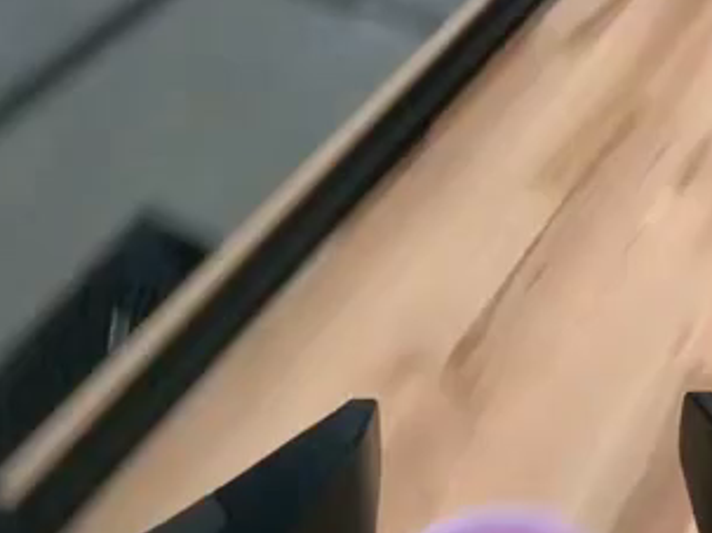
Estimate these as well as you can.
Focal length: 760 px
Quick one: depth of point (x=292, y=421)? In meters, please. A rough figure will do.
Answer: 0.36 meters.
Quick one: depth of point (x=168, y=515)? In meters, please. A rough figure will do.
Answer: 0.35 meters.
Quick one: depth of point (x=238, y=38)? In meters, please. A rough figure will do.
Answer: 1.92 meters.
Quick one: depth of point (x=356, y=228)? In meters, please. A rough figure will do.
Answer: 0.43 meters.
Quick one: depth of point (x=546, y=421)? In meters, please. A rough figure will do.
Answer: 0.34 meters.
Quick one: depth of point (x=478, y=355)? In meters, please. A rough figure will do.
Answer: 0.37 meters.
